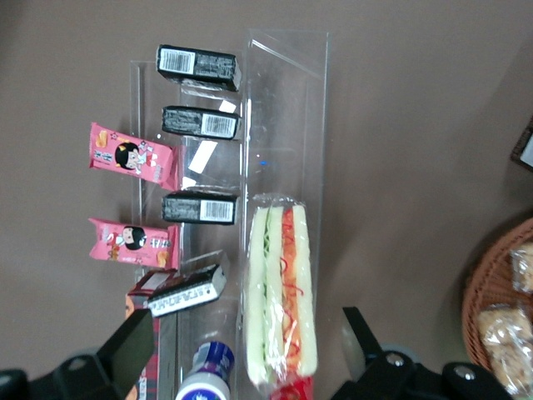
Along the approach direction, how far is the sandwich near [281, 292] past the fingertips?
0.098 meters
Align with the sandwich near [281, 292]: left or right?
Right
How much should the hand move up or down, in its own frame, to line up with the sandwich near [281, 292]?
Down: 0.033 meters
